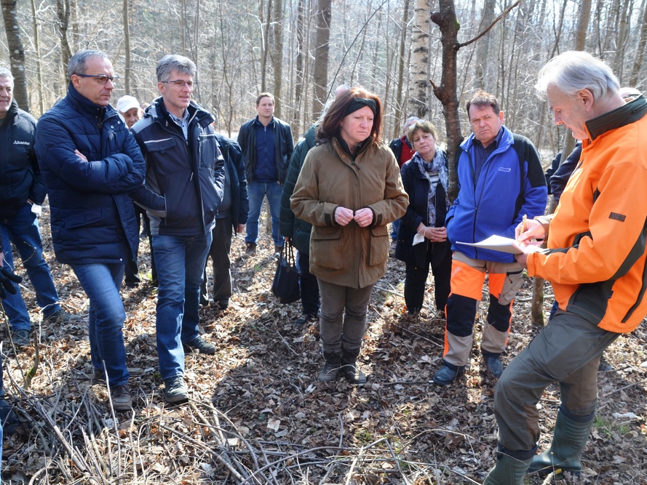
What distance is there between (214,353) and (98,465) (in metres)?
1.85

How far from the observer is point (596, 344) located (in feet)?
7.54

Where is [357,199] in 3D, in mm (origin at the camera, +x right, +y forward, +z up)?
(268, 3567, 336)

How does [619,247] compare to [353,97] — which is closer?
[619,247]

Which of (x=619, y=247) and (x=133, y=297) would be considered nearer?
(x=619, y=247)

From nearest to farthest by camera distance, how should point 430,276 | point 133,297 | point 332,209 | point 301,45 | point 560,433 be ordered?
1. point 560,433
2. point 332,209
3. point 133,297
4. point 430,276
5. point 301,45

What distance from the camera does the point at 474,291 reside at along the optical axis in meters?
3.83

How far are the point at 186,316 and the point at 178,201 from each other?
4.43ft

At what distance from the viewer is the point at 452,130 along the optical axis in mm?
3994

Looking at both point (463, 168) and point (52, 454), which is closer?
point (52, 454)

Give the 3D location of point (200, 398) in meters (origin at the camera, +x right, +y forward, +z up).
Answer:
(-0.99, 3.72, -1.26)

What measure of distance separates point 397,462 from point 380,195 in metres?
1.92

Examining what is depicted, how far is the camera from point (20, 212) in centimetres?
473

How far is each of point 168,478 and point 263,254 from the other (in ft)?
16.3

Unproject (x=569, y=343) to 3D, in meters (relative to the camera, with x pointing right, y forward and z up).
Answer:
(1.24, 2.28, -0.51)

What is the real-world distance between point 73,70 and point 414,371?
3.62 meters

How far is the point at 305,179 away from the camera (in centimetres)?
362

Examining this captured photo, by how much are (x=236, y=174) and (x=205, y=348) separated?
77.1 inches

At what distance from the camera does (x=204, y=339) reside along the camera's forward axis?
4721 millimetres

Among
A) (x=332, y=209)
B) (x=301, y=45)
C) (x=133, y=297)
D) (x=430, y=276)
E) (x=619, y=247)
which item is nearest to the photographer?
(x=619, y=247)

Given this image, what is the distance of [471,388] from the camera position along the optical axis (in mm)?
3874

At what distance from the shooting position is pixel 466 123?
13.5 meters

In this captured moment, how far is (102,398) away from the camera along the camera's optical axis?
357cm
